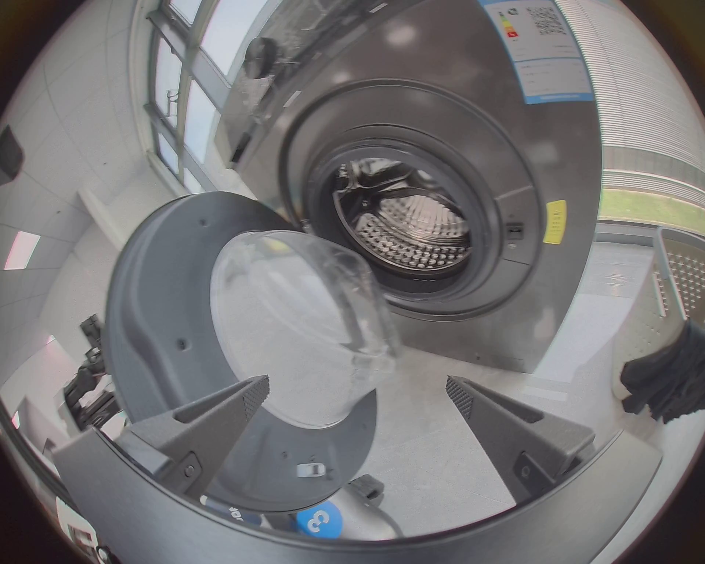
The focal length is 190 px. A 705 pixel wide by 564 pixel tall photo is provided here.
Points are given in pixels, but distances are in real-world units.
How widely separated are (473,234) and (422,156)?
0.372 feet

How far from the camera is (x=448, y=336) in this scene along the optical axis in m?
0.420

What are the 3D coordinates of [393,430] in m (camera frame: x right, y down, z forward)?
(0.116, 0.434, 0.464)

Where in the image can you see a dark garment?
(664,378)

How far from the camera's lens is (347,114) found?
170 mm

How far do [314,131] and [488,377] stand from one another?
0.671 meters

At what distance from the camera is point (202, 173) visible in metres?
1.678

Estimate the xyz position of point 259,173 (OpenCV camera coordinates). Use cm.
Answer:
(-18.8, -21.7, 32.4)

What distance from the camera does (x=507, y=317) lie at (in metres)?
0.269

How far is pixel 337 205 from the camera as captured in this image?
39.4cm

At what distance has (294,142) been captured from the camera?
9.15 inches

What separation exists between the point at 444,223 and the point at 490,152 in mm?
436

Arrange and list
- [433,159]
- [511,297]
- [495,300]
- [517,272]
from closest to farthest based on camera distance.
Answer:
[433,159], [517,272], [511,297], [495,300]

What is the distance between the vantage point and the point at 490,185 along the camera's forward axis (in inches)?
6.22

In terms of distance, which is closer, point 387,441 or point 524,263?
point 524,263

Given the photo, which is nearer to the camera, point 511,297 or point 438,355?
point 511,297

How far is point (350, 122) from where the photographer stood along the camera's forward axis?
0.586ft

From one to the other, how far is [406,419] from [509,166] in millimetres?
612
